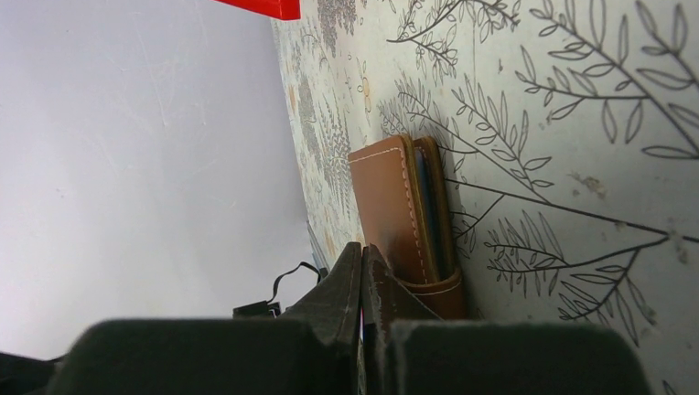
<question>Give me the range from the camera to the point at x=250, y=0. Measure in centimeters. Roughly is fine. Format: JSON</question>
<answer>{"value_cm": 18}</answer>
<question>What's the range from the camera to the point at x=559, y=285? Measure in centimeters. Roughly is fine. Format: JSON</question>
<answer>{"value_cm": 8}</answer>
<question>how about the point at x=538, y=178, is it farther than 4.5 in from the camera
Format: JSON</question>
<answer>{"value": false}</answer>
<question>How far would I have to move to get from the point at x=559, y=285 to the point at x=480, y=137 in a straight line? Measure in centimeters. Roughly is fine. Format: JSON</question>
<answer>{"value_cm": 4}</answer>
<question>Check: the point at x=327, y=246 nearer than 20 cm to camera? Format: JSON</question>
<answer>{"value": false}</answer>
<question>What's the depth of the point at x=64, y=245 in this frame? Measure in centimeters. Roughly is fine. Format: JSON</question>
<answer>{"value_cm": 71}</answer>
